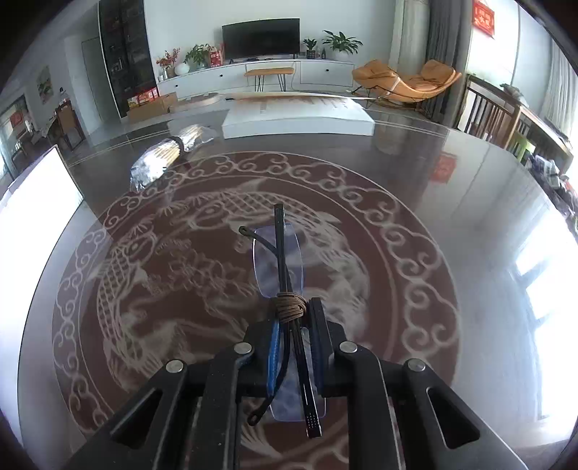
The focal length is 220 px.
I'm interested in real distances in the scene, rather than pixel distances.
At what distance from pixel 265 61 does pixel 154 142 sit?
2.412 metres

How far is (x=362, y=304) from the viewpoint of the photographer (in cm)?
13.2

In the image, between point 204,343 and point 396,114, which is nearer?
point 204,343

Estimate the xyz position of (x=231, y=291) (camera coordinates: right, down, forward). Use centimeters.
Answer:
(-3.9, 2.8, 13.8)

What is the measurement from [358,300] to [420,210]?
4.54 inches

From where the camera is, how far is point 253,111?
27.2 cm

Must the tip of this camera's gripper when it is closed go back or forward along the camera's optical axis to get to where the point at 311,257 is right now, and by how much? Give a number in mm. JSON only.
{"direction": "forward", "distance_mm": 24}

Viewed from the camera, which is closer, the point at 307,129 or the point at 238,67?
the point at 307,129

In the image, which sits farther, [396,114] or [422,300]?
[396,114]

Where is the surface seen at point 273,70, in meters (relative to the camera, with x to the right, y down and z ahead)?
(-0.193, -1.829, 1.746)

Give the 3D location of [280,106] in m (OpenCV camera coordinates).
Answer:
(-0.016, -0.209, 0.280)

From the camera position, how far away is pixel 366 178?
209 mm

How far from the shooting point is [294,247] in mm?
152

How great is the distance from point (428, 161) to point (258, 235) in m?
0.243

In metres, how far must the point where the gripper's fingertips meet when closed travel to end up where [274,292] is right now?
0.016

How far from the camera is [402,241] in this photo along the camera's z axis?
0.161m

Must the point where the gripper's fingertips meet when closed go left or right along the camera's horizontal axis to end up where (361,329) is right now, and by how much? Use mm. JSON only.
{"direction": "right", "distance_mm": 41}

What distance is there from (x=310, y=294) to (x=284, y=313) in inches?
1.38

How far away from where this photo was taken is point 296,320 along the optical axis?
10.2 cm

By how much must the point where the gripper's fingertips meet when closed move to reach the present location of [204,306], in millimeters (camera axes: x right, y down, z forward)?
(-57, 1, 3)

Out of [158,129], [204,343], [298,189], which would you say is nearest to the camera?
[204,343]

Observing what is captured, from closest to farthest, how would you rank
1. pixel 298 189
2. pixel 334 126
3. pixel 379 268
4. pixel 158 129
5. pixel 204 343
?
1. pixel 204 343
2. pixel 379 268
3. pixel 298 189
4. pixel 334 126
5. pixel 158 129

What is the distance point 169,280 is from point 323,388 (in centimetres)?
13.0

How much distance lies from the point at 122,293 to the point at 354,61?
2.815 meters

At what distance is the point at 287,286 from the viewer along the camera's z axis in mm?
127

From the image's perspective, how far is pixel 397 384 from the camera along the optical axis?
0.061 metres

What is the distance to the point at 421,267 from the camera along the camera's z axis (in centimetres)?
14.7
